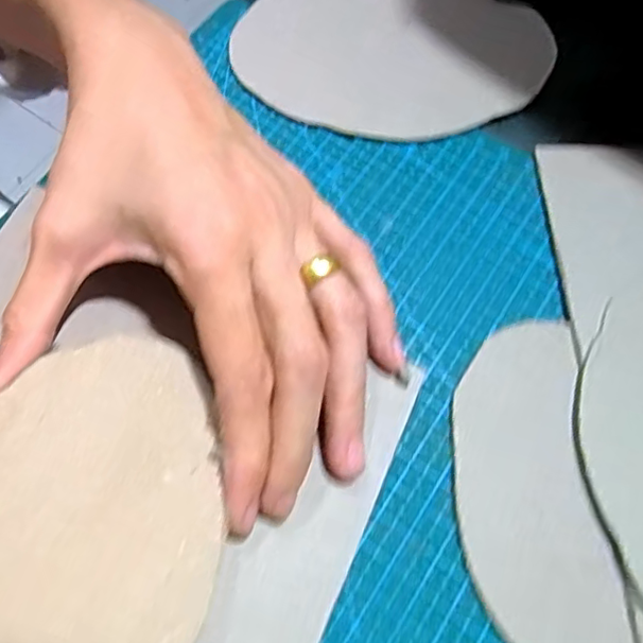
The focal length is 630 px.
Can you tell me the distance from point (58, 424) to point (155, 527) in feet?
0.142

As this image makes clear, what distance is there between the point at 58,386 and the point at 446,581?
0.131m

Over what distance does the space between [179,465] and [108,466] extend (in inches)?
0.85

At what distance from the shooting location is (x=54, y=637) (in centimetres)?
17.0

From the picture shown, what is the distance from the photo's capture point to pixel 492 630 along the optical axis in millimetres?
200

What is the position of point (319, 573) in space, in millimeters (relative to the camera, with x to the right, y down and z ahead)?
(-3, 74, 198)

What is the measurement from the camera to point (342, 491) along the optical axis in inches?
8.11

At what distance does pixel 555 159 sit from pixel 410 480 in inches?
5.41

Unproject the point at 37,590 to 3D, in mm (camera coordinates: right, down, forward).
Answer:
(-80, 74, 172)

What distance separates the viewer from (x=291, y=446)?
0.618ft

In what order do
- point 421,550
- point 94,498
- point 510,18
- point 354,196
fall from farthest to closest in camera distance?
point 510,18 → point 354,196 → point 421,550 → point 94,498

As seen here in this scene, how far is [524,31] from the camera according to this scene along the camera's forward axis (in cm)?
27.8

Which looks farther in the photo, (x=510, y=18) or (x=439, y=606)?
(x=510, y=18)

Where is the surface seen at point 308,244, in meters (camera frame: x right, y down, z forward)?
(-0.006, -0.026, 0.203)

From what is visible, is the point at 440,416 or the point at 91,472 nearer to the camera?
the point at 91,472

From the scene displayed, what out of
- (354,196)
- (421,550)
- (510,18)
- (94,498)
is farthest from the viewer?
(510,18)

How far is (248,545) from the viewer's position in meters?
0.198

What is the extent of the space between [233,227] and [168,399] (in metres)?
0.059

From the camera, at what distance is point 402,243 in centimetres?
24.1

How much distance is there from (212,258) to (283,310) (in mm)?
26

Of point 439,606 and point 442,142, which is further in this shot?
point 442,142

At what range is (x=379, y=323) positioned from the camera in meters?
0.213

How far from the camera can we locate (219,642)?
7.38 inches
